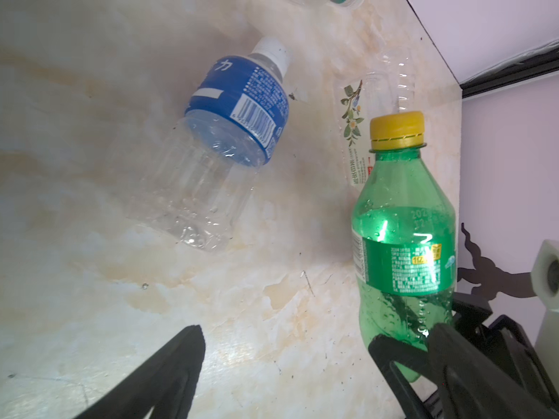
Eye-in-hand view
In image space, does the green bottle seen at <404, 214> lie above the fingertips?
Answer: yes
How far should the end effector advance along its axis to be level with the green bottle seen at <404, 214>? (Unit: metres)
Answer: 0.057
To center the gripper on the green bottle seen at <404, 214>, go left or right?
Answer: right
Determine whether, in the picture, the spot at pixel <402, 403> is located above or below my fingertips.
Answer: below
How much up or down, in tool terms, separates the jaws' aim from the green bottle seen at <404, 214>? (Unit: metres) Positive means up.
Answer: 0.021
